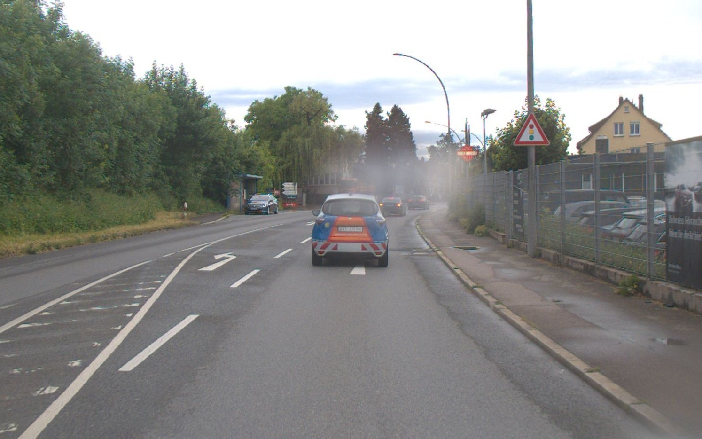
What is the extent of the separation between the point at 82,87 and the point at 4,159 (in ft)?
19.4

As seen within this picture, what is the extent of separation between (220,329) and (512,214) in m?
15.4

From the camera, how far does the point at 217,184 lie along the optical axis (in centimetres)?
5911

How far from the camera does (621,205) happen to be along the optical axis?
487 inches

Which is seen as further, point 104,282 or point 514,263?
point 514,263

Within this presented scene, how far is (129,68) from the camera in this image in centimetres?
3534

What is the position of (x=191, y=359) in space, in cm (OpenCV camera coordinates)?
(-148, 124, 705)

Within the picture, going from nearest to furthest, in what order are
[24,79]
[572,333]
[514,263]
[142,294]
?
[572,333] → [142,294] → [514,263] → [24,79]

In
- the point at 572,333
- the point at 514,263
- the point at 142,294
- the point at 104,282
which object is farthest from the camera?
the point at 514,263

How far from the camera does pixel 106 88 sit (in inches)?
1361

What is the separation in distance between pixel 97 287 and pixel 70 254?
23.6 feet

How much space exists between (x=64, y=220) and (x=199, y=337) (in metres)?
19.3

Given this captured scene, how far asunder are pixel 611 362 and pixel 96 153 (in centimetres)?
2542

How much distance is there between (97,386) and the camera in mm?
6152

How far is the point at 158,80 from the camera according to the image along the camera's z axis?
1891 inches

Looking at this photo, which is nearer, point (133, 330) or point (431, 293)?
point (133, 330)

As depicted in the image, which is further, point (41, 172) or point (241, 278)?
point (41, 172)

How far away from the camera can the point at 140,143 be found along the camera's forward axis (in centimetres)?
3997

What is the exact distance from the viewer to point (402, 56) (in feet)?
161

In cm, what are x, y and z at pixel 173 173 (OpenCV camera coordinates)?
(-1111, -277, 4725)

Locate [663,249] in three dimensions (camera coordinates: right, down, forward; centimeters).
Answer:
(437, 40, 1075)

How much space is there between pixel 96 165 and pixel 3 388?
29736mm

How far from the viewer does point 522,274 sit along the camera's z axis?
14128 millimetres
